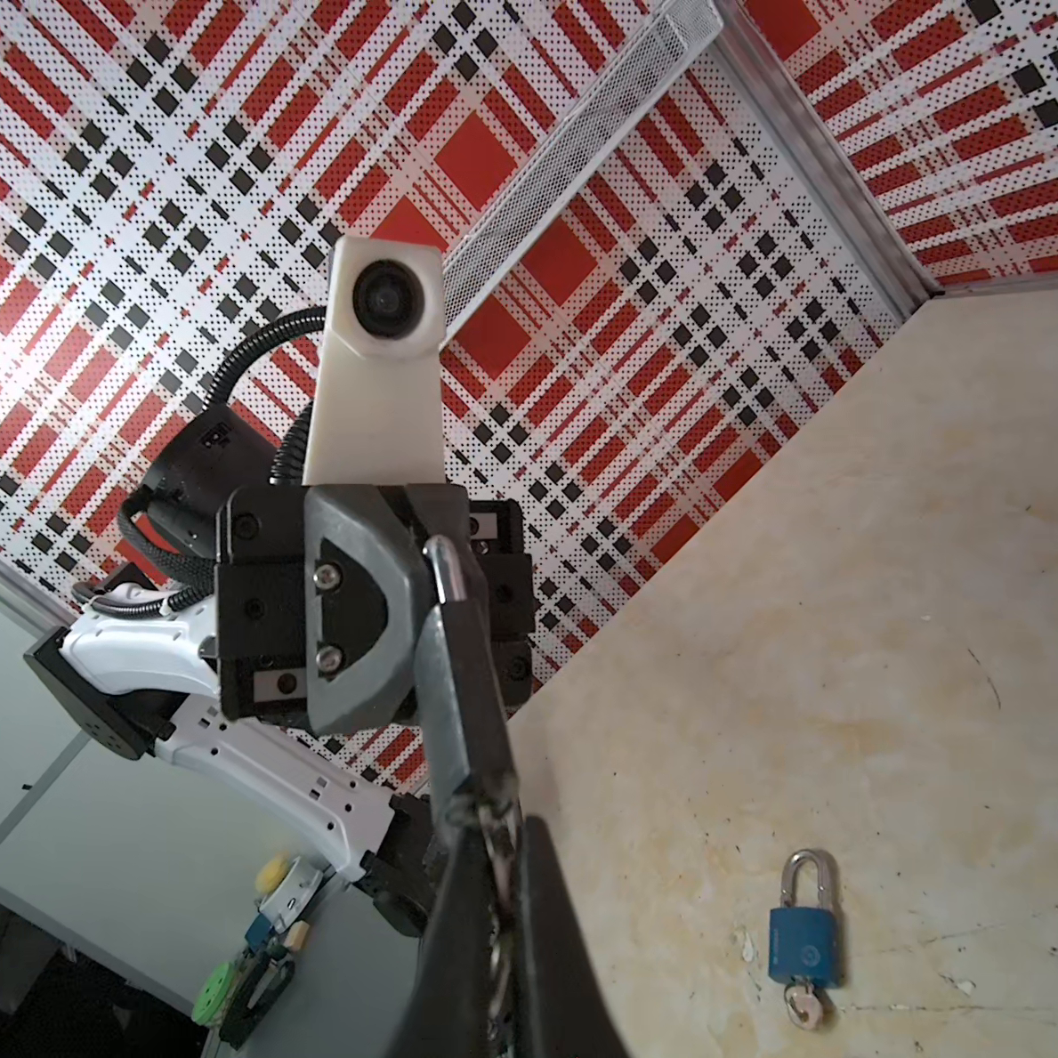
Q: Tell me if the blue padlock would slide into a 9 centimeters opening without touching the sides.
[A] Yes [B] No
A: A
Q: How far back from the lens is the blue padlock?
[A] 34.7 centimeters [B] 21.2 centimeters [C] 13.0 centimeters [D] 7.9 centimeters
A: A
